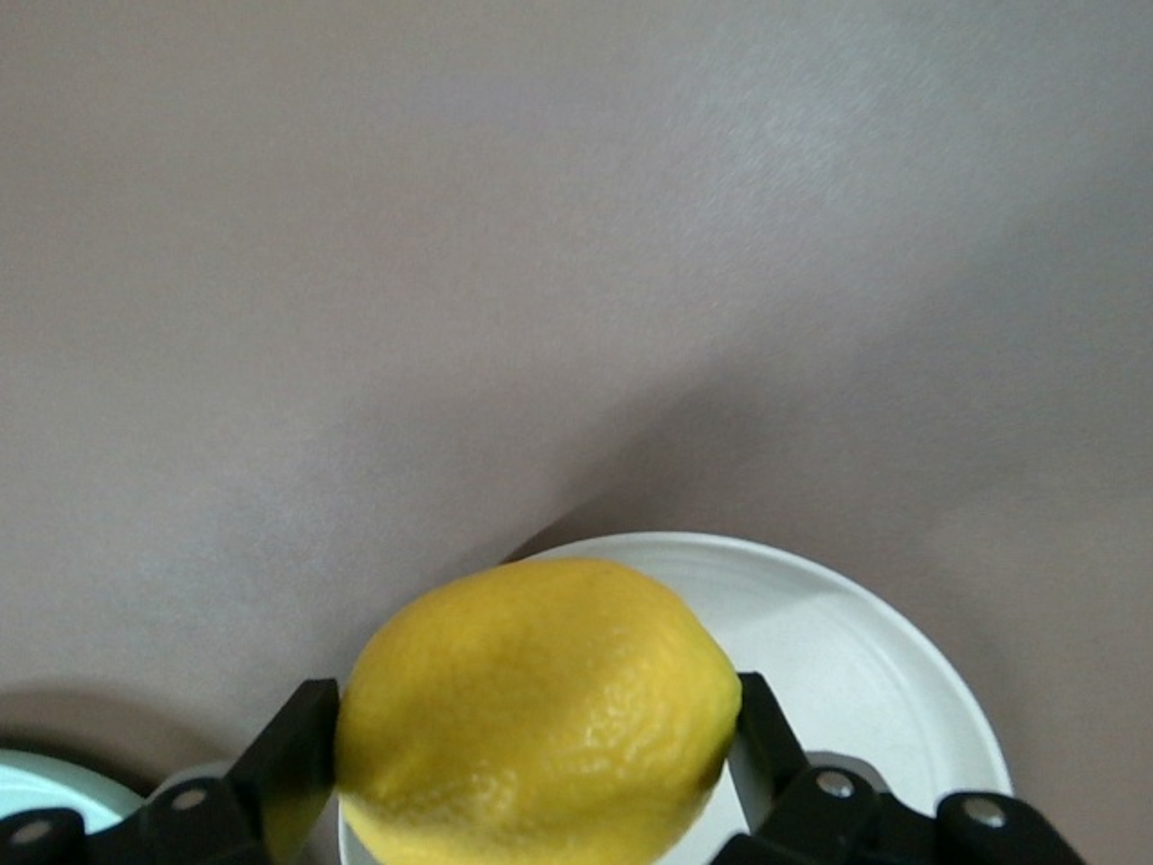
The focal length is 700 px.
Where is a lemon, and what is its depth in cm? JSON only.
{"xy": [537, 712], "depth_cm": 11.8}
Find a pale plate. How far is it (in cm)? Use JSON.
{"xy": [849, 649], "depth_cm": 19.7}
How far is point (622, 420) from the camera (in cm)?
20.4
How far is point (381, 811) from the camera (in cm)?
12.0
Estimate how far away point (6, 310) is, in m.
0.21
